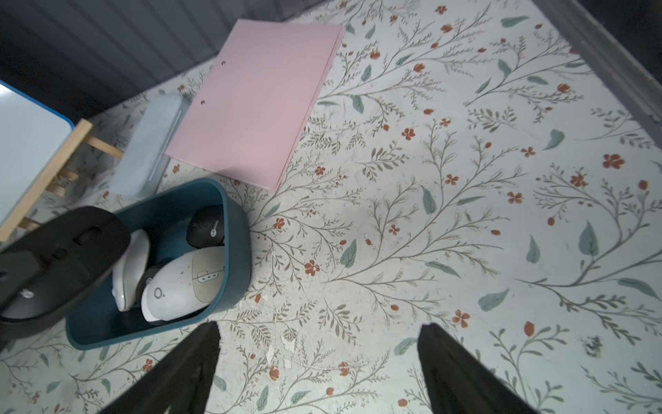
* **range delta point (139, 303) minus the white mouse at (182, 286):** 5.8 cm
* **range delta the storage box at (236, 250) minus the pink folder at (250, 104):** -13.4 cm
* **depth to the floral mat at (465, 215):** 25.9 cm
